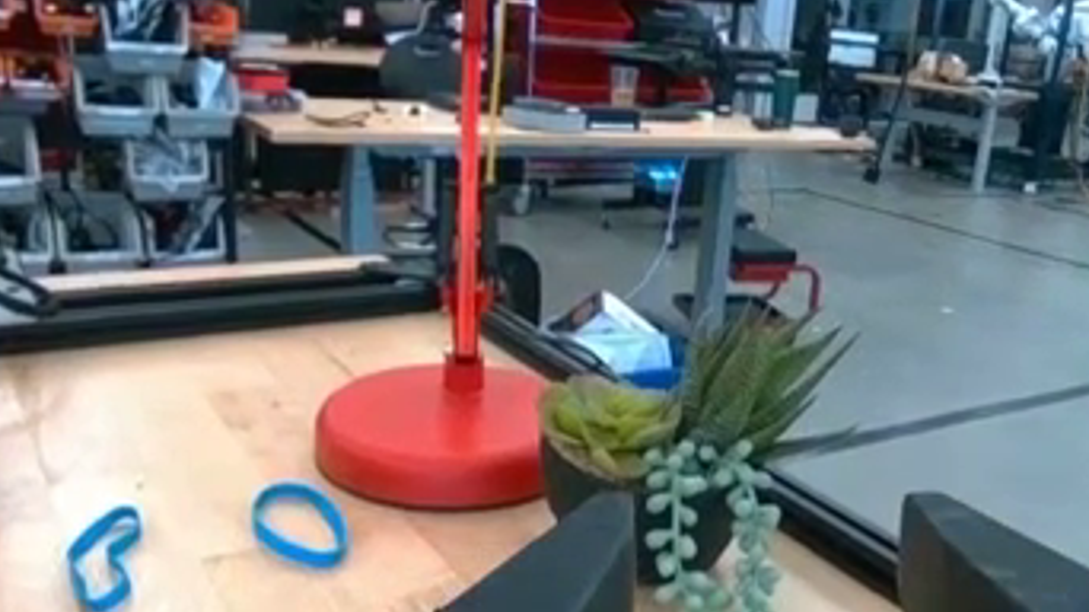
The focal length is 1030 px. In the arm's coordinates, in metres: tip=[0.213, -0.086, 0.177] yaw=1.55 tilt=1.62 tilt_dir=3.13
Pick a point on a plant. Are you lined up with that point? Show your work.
Plant: at (606, 419)
Where the gripper would land if it went straight down: below the picture
Error right in the picture ~ -0.029 m
Error up in the picture ~ 0.317 m
Picture right, in the arm's axes = (cos(yaw), sin(yaw)) = (cos(1.55), sin(1.55)) = (0.021, 1.000)
Picture up, in the arm's axes = (-sin(yaw), cos(yaw)) = (-1.000, 0.021)
Move = error right * picture right + error up * picture up = -0.029 * (0.021, 1.000) + 0.317 * (-1.000, 0.021) = (-0.318, -0.022) m
New position = tip + move = (0.213, -0.086) + (-0.318, -0.022) = (-0.105, -0.108) m
Length of the move = sqrt((-0.318)**2 + (-0.022)**2) = 0.319 m
Lined up (within 0.02 m)? 0.319 >= 0.02, so no
